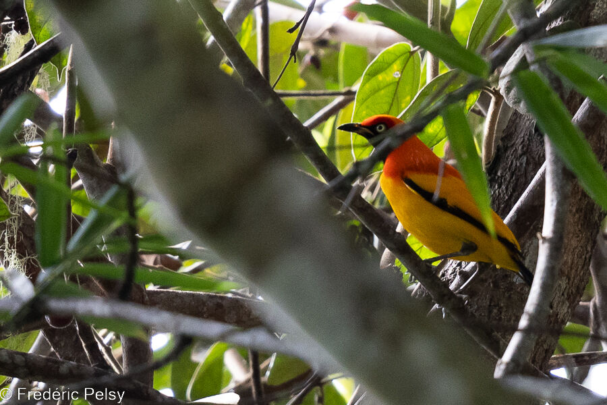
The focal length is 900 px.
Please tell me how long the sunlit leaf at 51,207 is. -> It's about 103 mm long.
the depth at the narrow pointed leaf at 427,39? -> That's 672 mm.
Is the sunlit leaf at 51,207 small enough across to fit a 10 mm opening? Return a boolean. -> false
